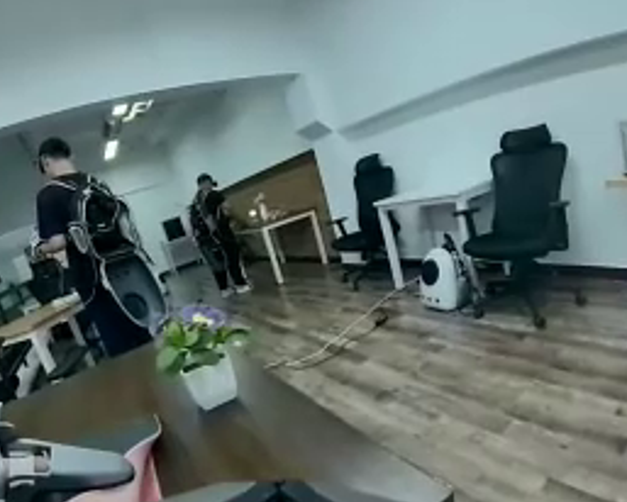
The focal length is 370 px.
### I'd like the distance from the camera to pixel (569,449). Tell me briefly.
From the viewpoint of this photo, pixel (569,449) is 1011mm away.

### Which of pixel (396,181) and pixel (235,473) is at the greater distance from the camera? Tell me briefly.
Comparing pixel (235,473) and pixel (396,181), the more distant object is pixel (396,181).

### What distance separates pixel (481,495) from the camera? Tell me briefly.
The distance from the camera to pixel (481,495) is 949mm.

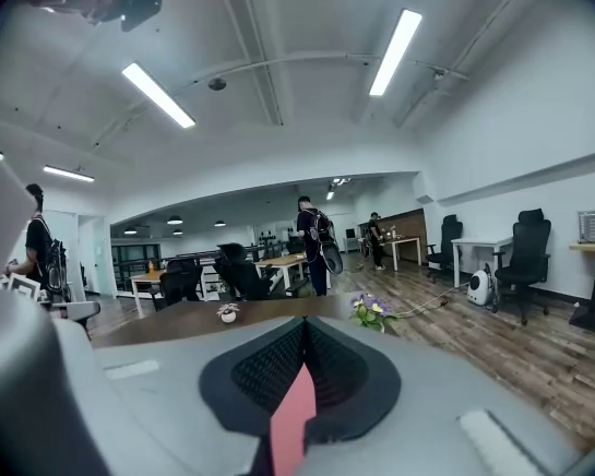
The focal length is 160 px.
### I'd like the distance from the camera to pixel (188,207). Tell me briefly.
From the viewpoint of this photo, pixel (188,207) is 4691mm away.

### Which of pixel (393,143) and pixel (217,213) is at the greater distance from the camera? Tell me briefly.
Comparing pixel (217,213) and pixel (393,143), the more distant object is pixel (217,213).

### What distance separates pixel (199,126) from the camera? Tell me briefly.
The distance from the camera to pixel (199,126) is 2624mm.

